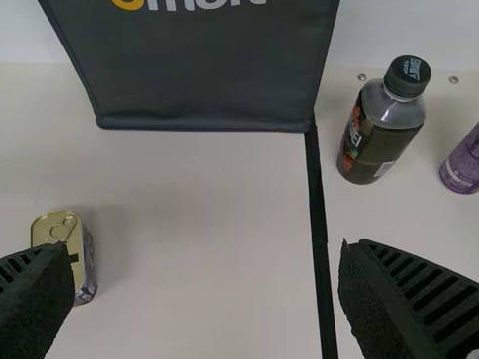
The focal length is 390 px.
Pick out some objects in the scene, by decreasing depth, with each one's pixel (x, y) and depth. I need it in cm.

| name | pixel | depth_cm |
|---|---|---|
| rectangular tin can | [67, 226] | 43.1 |
| dark plastic bottle | [388, 113] | 39.8 |

